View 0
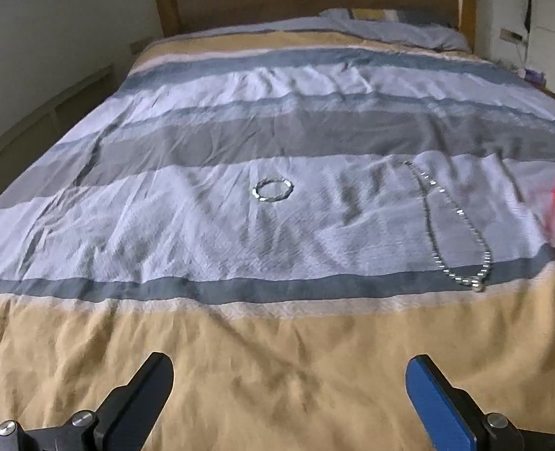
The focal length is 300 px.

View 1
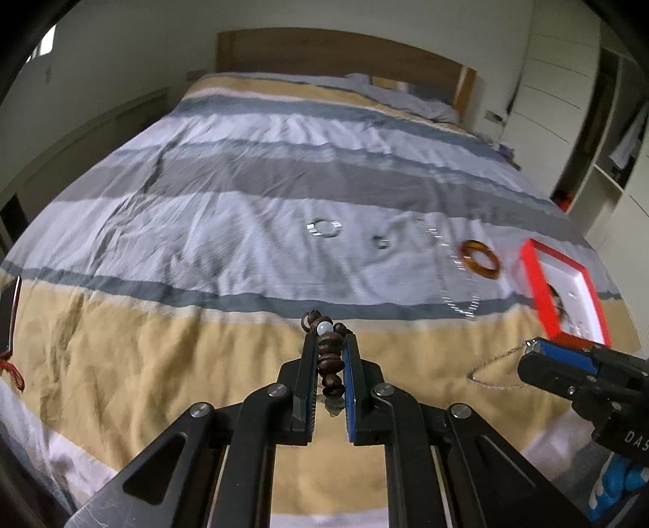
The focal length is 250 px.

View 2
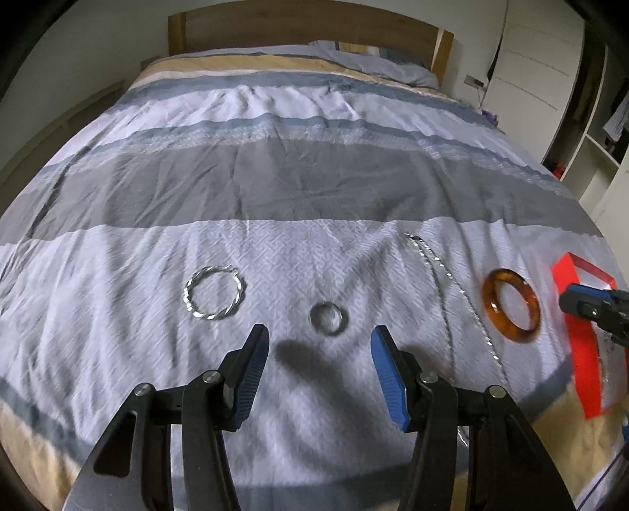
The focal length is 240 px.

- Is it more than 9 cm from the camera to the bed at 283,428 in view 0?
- Yes.
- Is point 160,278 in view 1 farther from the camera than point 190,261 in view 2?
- Yes.
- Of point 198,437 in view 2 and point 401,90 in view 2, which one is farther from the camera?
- Point 401,90 in view 2.
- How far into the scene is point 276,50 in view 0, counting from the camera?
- 106.1 cm.
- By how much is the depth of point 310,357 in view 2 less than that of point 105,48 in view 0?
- 141.3 cm.
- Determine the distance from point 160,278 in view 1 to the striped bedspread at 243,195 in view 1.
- 18.2 cm.
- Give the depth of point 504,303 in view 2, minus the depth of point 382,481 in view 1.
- 3.1 cm.
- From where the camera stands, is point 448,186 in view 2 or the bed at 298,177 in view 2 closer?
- The bed at 298,177 in view 2.
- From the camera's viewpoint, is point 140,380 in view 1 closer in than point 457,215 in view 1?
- Yes.
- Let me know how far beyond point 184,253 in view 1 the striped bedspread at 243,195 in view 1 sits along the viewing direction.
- 9.0 cm.
